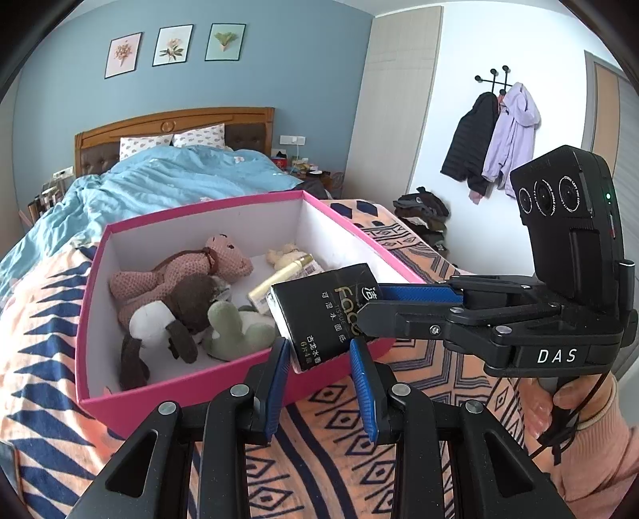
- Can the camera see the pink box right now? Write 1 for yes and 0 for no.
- 1
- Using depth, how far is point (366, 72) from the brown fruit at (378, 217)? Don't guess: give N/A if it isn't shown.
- N/A
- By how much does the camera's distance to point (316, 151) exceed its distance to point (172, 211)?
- 74.2 inches
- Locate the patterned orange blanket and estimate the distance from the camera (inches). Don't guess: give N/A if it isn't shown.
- (369, 474), 6.6 inches
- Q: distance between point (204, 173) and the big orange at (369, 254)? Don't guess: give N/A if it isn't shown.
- N/A
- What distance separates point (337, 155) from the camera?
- 89.4 inches
